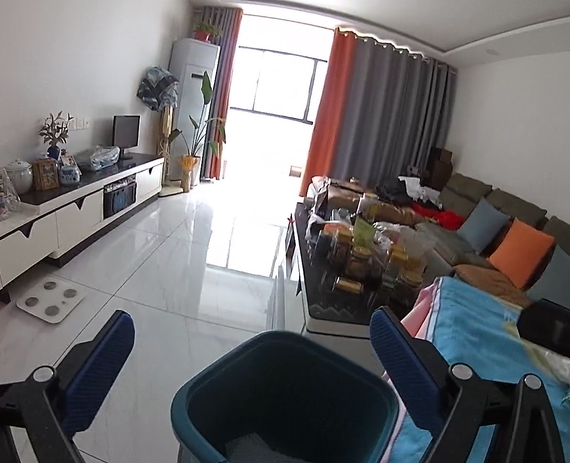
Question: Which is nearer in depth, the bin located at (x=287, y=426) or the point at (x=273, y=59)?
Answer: The bin located at (x=287, y=426), I think.

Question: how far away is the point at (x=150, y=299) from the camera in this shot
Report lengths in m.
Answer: It's about 1.311 m away.

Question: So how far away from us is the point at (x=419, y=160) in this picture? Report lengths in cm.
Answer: Approximately 357.5 cm.

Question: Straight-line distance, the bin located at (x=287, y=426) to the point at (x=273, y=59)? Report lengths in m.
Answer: Around 3.954 m, point to point.

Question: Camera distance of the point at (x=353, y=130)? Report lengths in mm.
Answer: Around 3463 mm.

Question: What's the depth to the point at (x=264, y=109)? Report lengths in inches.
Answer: Somewhere near 143.1 in.

